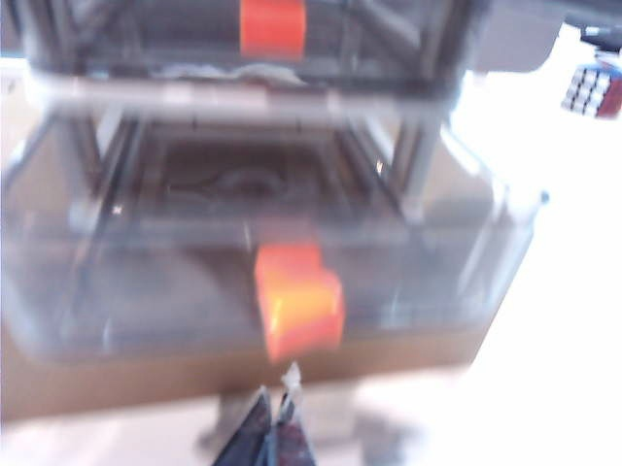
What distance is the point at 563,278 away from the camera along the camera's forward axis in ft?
1.04

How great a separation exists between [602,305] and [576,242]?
78mm

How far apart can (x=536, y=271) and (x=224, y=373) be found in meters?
0.24

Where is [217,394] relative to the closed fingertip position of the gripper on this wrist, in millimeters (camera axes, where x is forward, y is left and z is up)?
(117, 40, -39)

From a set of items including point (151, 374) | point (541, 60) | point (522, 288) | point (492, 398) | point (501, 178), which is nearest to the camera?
point (151, 374)

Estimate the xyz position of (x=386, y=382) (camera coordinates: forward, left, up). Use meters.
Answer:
(0.228, -0.035, -0.076)

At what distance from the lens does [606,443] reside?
0.695 feet

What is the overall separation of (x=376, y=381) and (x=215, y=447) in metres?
0.09

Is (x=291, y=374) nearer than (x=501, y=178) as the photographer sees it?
Yes

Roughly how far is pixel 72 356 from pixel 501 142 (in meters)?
0.50

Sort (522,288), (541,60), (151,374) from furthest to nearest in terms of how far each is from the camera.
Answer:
(541,60), (522,288), (151,374)

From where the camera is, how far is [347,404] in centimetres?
21.5

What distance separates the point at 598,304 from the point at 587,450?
4.82 inches

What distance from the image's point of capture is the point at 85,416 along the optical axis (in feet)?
0.65

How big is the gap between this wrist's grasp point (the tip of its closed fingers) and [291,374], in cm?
12.1

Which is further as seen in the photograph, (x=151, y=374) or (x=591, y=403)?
(x=591, y=403)

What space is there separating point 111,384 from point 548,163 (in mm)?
475

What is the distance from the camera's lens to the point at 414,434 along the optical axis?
0.677ft

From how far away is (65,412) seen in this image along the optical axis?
0.643 ft

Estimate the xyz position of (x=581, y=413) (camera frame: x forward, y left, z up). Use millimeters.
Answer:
(225, -133, -91)

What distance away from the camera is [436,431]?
20.8 cm

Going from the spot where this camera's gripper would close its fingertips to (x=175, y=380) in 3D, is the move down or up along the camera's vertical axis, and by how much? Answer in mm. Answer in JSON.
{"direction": "down", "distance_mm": 28}

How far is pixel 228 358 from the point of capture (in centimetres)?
19.9

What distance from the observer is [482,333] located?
0.737 feet

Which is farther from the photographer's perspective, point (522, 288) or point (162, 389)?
point (522, 288)

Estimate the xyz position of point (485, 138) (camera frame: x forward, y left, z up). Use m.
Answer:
(0.531, -0.199, 0.115)

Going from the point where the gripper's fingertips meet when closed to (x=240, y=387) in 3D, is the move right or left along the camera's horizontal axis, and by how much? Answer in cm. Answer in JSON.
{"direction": "left", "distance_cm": 2.9}
